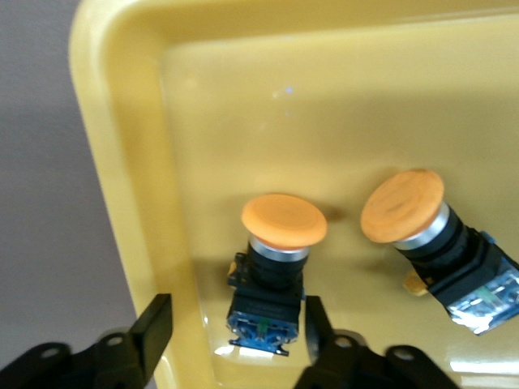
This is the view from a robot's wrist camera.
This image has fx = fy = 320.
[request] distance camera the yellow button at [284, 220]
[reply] 13.7 centimetres
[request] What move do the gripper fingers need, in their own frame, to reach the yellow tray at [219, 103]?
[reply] 0.9 centimetres to the left, then 10.4 centimetres up, then 0.6 centimetres back
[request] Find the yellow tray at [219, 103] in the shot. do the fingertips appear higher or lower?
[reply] lower
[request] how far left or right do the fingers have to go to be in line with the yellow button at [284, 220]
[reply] 2.0 centimetres to the right
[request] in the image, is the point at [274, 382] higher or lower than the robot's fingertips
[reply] lower
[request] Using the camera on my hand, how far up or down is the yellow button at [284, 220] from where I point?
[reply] 5.1 centimetres up
